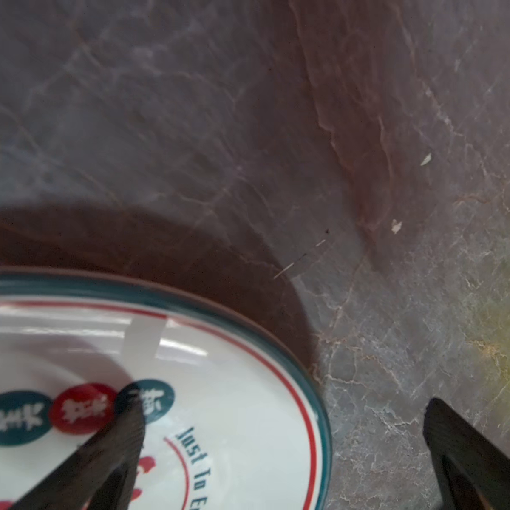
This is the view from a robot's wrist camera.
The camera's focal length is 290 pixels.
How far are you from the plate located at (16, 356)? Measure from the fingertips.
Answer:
0.077 meters.
